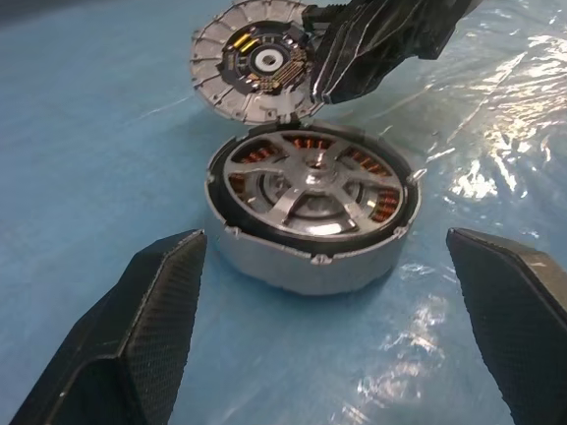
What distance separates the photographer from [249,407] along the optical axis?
13.7 centimetres

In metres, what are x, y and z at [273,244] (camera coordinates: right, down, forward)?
(-0.003, 0.011, 0.138)

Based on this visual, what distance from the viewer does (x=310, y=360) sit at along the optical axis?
0.149 metres

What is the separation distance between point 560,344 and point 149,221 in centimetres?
18.1

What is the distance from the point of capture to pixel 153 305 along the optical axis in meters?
0.071

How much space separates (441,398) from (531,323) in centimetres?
8.6

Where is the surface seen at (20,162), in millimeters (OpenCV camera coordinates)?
(-164, -31, 237)

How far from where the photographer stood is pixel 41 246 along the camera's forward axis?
0.623 feet

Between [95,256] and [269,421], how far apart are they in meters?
0.112

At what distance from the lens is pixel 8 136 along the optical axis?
0.258 m

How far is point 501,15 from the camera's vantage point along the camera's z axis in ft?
1.473

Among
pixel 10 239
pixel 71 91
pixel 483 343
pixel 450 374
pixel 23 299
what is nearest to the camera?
pixel 483 343

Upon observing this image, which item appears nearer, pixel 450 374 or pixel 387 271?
pixel 450 374

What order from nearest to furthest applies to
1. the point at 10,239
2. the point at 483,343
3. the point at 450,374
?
the point at 483,343, the point at 450,374, the point at 10,239

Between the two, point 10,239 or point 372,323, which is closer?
point 372,323

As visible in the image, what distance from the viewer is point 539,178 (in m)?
0.230

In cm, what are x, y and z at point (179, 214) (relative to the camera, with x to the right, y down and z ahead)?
(-5.5, 0.1, 20.5)

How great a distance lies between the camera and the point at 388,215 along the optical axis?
0.155 m

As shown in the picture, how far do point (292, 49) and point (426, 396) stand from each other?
18.7 centimetres

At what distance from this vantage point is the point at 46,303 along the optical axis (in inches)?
6.59

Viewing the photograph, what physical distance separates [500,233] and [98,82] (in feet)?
1.022

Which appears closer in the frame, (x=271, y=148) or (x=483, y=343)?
(x=483, y=343)

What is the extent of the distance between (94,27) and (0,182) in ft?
0.843
